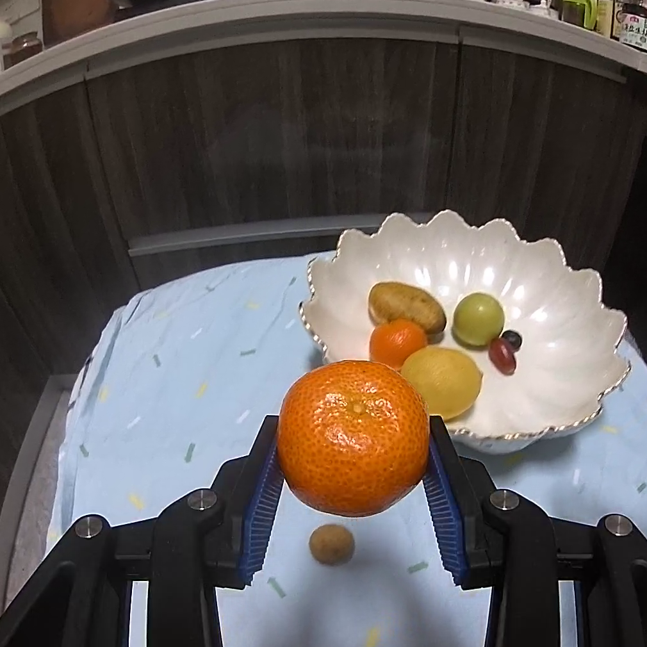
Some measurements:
With only the camera's flash lighting them and equally reflective surfaces, which should I tell someone will look brighter, the green fruit at (x=479, y=319) or the large orange mandarin at (x=351, y=421)? Answer: the large orange mandarin
Compared with panning right, does panning the camera left carry less or more chance of the white scalloped bowl at (x=568, y=363) blocking the middle of the view? Answer: less
If the large orange mandarin at (x=351, y=421) tows the green fruit at (x=479, y=319) behind it, which way is the pair heading in the image, left or right? Answer: left
If they were matching objects, which would take up more pixels in this wrist-camera shot, the green fruit at (x=479, y=319) or the large orange mandarin at (x=351, y=421)? Answer: the large orange mandarin
In a mirrored copy of the camera image, which side of the green fruit at (x=479, y=319) would the large orange mandarin at (x=351, y=421) appear on: right or left? Answer: right
